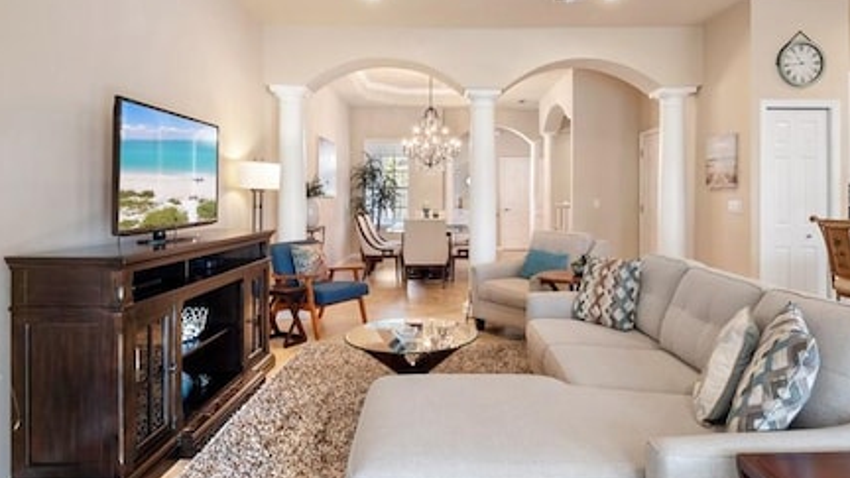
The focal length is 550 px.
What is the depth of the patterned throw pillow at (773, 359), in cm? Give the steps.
Opposite edges: (795, 304), (736, 432)
Actual span ≈ 41.1 cm
Span in the image = √((795 - 736)² + (432 - 304)²) = 141 px
Depth = focal length × actual span / span in the image = 550 × 41.1 / 141 = 160.3 cm
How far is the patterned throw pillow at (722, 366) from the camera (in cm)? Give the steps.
Opposite edges: (749, 308), (702, 424)
Actual span ≈ 42.4 cm
Span in the image = √((749 - 702)² + (424 - 308)²) = 125 px
Depth = focal length × actual span / span in the image = 550 × 42.4 / 125 = 186.6 cm
